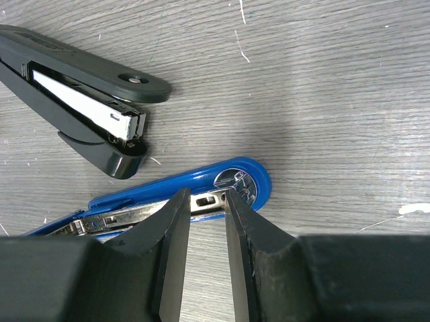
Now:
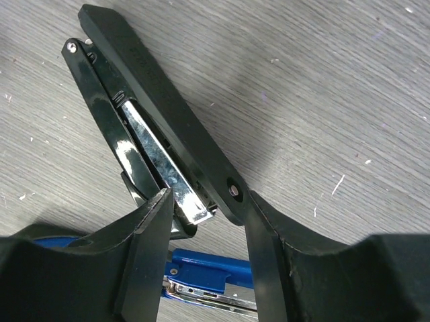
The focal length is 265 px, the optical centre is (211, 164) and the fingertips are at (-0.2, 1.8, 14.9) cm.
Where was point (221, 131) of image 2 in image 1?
[118, 52]
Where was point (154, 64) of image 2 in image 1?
[50, 39]
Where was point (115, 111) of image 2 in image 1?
[29, 84]
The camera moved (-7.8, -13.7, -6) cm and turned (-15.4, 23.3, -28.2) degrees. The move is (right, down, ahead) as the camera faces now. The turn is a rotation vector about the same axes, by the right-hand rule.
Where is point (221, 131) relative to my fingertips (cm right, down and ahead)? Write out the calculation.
Match in image 1: (118, 52)
Lens distortion: small
With the camera's turn undone = (118, 52) rotated by (15.4, -23.3, 28.2) degrees = (60, -171)
Disparity in y = -171 - 131 = -302 px
Pixels from centre = -171 - 164 = -335 px
Depth = (focal length * move down - pixels from centre * move ahead) / disparity = (265 * (-13.7) - (-335) * (-6)) / (-302) = (-3630.5 - 2010) / (-302) = -5640.5 / (-302) = 18.7 cm
Right of the camera = (x - centre x) * depth / focal length = (221 - 211) * 18.7 / 265 = 0.7 cm
Down from the camera = (y - centre y) * depth / focal length = (131 - 164) * 18.7 / 265 = -2.3 cm
From the fingertips = (right, down, depth) - fingertips = (0.7, -2.3, 18.7) - (-0.2, 1.8, 14.9) = (0.9, -4.1, 3.8) cm
Would closing now pinch that exact spot? no
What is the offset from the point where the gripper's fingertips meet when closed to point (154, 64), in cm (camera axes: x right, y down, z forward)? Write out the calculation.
Match in image 1: (50, 39)
Lens distortion: small
With the camera's turn undone = (50, 39) rotated by (15.4, -23.3, 28.2) degrees = (-60, -314)
Disparity in y = -314 - 64 = -378 px
Pixels from centre = -314 - 164 = -478 px
Depth = (focal length * move down - pixels from centre * move ahead) / disparity = (265 * (-13.7) - (-478) * (-6)) / (-378) = (-3630.5 - 2868) / (-378) = -6498.5 / (-378) = 17.2 cm
Right of the camera = (x - centre x) * depth / focal length = (154 - 211) * 17.2 / 265 = -3.7 cm
Down from the camera = (y - centre y) * depth / focal length = (64 - 164) * 17.2 / 265 = -6.5 cm
From the fingertips = (right, down, depth) - fingertips = (-3.7, -6.5, 17.2) - (-0.2, 1.8, 14.9) = (-3.5, -8.3, 2.3) cm
Would closing now pinch that exact spot? no
